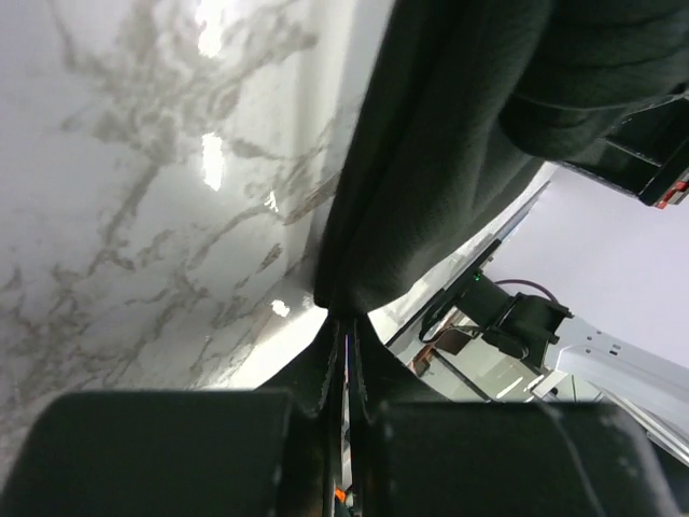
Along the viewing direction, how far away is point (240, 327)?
I'd say 11.6 cm.

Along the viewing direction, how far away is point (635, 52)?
I'd say 8.2 cm.

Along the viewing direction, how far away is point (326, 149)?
I'd say 8.8 cm.

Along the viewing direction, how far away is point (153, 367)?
I'd say 9.3 cm.

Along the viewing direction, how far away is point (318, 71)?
I'd say 6.9 cm.

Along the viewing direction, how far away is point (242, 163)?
I'd say 7.0 cm.

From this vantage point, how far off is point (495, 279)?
About 93.4 cm from the camera.

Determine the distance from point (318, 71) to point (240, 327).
Close to 7.2 cm.

